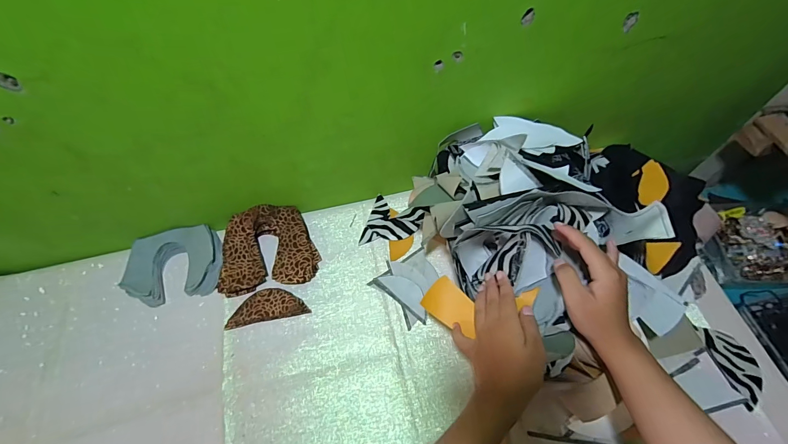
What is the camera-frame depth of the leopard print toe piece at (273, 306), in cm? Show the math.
Edge pixels: (224, 327), (310, 309)
Actual size parallel to the image plane ~ 14.1 cm
Size in pixels = sqrt((310 - 224)**2 + (327 - 309)**2) = 88 px
Focal length ~ 360 px
Depth = focal length * actual size / size in pixels = 360 * 14.1 / 88 = 57.7 cm
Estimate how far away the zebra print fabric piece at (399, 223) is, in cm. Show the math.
Edge pixels: (358, 243), (429, 206)
Actual size parallel to the image plane ~ 14.3 cm
Size in pixels = sqrt((429 - 358)**2 + (243 - 206)**2) = 80 px
Depth = focal length * actual size / size in pixels = 360 * 14.3 / 80 = 64.3 cm
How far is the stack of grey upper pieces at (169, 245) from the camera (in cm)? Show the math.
Edge pixels: (118, 284), (222, 261)
Actual size parallel to the image plane ~ 18.0 cm
Size in pixels = sqrt((222 - 118)**2 + (284 - 261)**2) = 107 px
Depth = focal length * actual size / size in pixels = 360 * 18.0 / 107 = 60.6 cm
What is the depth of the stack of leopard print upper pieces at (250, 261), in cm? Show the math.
Edge pixels: (222, 255), (320, 255)
Actual size parallel to the image plane ~ 16.8 cm
Size in pixels = 320 - 222 = 98 px
Depth = focal length * actual size / size in pixels = 360 * 16.8 / 98 = 61.7 cm
